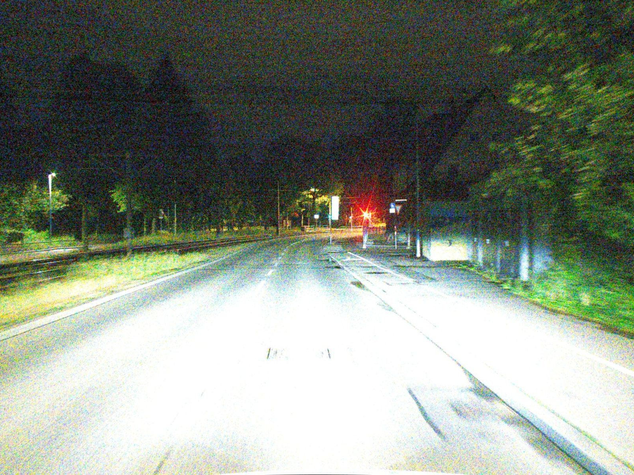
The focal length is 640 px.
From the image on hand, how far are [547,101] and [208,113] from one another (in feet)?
230

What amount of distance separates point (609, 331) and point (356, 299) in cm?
627

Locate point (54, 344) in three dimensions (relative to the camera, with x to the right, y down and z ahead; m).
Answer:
(-3.40, 1.32, 8.31)

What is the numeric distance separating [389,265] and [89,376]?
18.5m

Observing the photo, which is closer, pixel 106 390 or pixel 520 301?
pixel 106 390

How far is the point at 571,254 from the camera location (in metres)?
12.1

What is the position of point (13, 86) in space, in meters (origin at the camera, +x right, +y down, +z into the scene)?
(-30.15, -14.35, 63.32)

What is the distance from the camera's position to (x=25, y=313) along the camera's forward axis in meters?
10.2

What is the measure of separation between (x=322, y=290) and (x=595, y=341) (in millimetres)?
8565

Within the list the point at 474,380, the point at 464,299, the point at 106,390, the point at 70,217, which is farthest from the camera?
the point at 70,217

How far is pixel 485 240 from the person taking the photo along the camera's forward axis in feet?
81.9

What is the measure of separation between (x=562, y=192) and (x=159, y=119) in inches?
2204

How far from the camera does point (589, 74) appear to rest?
38.8 feet

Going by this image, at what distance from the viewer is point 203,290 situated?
598 inches

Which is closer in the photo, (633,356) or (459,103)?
(633,356)

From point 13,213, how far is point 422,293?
5091cm

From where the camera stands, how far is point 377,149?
248ft

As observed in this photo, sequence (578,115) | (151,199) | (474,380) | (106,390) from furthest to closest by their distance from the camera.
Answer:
(151,199) → (578,115) → (474,380) → (106,390)

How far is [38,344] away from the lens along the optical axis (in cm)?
829

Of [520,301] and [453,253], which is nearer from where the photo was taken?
[520,301]

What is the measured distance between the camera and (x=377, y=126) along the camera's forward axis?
75910mm

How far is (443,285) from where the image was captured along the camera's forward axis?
16.2m

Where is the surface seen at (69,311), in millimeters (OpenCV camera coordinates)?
(-4325, 1233, 11178)
